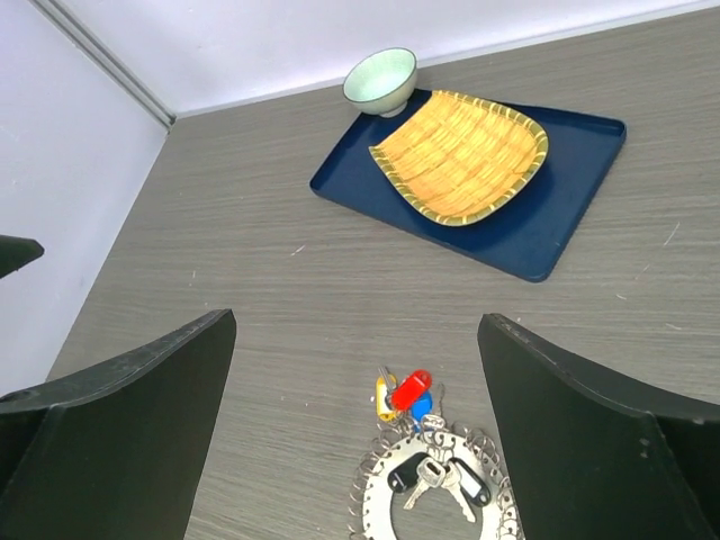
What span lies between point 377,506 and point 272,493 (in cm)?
12.1

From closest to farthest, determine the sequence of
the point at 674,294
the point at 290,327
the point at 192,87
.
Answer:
the point at 674,294 < the point at 290,327 < the point at 192,87

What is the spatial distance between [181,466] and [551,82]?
61.9cm

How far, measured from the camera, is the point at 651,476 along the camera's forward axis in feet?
0.201

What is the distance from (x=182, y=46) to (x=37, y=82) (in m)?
0.252

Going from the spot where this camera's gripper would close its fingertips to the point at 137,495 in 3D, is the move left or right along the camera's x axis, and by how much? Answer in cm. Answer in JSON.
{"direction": "left", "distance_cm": 4.2}

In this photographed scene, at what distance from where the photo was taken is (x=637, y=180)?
1.517 ft

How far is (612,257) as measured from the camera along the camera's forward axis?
1.434 ft

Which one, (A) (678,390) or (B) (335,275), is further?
(B) (335,275)

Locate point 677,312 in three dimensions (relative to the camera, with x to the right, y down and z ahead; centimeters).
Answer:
(28.4, 3.8, 39.1)

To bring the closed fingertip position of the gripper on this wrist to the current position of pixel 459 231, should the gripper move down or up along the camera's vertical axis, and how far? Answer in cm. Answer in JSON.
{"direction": "up", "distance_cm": 6.3}

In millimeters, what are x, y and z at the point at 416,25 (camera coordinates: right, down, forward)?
(83, -369, 661)

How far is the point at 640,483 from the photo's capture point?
0.064m

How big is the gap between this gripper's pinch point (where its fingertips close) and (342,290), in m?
0.402

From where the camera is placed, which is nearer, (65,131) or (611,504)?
(611,504)

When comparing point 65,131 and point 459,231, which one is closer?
point 459,231

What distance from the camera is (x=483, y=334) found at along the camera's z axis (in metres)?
0.142

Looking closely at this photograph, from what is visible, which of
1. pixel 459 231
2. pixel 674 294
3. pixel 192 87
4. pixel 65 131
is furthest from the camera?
pixel 192 87

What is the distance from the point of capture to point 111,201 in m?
0.873

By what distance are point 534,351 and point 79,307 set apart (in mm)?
920

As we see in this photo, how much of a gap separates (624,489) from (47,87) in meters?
0.985

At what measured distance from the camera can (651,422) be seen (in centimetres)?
6.0

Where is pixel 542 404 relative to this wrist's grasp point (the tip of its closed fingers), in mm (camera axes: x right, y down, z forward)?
(43, 12, -53)

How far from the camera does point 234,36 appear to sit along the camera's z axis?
75.2 cm

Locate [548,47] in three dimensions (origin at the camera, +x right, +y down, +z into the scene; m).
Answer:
(0.257, -0.304, 0.599)

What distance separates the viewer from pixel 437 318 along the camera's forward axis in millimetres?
483

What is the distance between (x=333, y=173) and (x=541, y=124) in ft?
0.949
